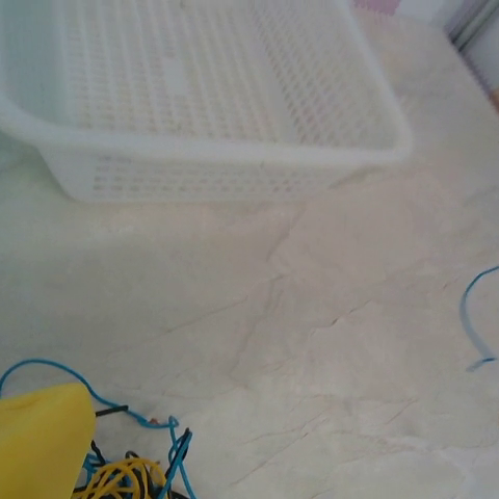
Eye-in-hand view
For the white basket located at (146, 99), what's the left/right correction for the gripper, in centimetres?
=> 12.3 centimetres left
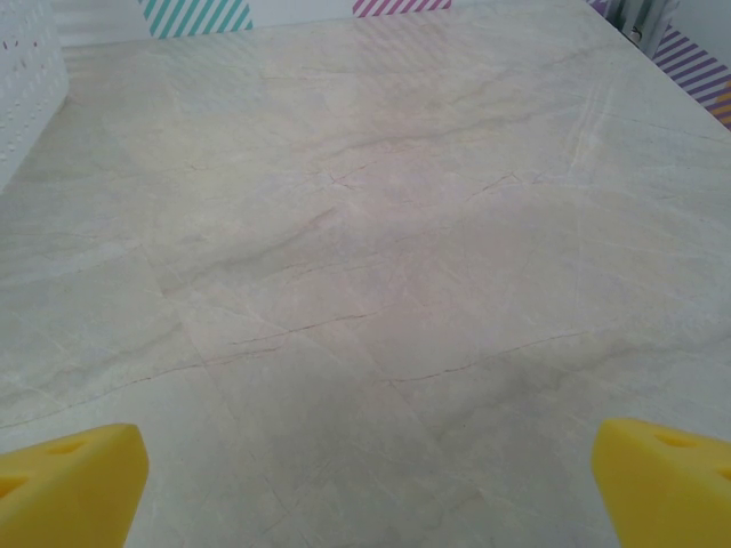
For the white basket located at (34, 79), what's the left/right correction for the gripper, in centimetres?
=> 20.0 centimetres left
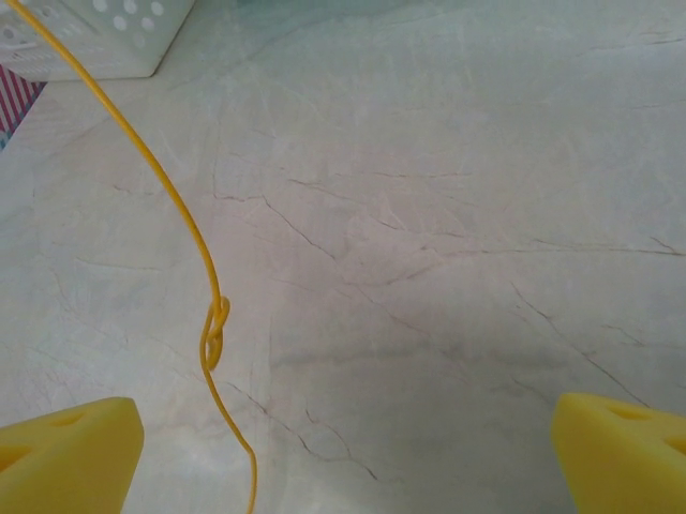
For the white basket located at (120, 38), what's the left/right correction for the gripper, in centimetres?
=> 15.5 centimetres left
